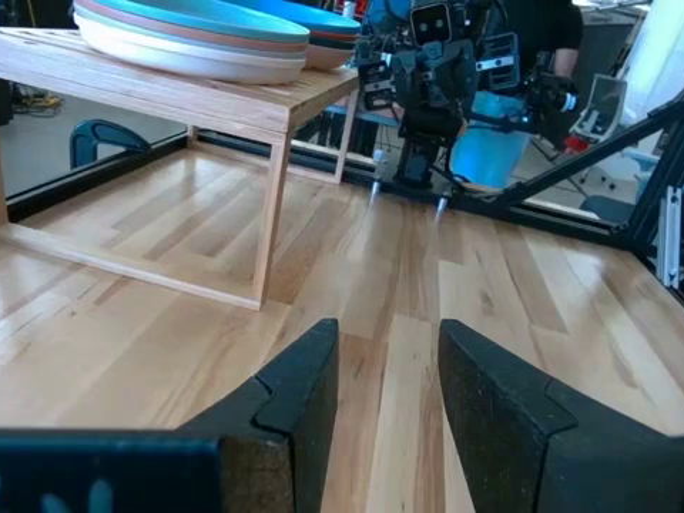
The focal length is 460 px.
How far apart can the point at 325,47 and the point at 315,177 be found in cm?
24.8

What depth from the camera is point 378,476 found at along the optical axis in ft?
0.874

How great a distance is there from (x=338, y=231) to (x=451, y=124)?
0.253m

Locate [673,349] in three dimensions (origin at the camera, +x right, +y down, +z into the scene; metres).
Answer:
(0.344, 0.097, 0.466)

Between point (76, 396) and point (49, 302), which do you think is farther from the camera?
point (49, 302)

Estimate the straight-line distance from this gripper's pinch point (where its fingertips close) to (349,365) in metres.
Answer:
0.249

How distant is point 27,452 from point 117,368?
0.301 metres

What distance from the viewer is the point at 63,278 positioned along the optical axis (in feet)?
1.235

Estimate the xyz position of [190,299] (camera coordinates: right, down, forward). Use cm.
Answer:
(-12.6, 3.6, 38.7)

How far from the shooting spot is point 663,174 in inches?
26.49

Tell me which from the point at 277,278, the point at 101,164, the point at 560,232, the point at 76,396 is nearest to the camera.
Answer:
the point at 76,396

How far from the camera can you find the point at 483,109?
587 millimetres

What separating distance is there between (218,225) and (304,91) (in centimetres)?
19.9

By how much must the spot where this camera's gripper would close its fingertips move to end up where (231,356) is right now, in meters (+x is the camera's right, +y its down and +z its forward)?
(-0.093, 0.053, 0.225)

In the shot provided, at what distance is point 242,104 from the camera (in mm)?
317

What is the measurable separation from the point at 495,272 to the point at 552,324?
103mm

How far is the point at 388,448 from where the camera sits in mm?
287

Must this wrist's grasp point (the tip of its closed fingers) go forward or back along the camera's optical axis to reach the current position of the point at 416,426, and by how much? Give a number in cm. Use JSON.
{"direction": "forward", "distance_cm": 19.8}

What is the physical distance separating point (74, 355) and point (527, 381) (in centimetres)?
31.5

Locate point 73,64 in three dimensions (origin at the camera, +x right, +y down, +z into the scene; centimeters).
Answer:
(-18.8, -13.4, 32.6)

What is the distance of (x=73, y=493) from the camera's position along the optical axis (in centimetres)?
3.7

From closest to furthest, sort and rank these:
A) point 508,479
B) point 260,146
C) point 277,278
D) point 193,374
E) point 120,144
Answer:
point 508,479 → point 193,374 → point 277,278 → point 120,144 → point 260,146

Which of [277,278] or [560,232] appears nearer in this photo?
[277,278]

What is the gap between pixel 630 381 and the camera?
0.400 meters

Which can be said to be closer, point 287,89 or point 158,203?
point 287,89

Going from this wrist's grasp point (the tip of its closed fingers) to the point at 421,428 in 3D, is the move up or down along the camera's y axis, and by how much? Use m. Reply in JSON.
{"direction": "down", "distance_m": 0.095}

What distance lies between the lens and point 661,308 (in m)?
0.551
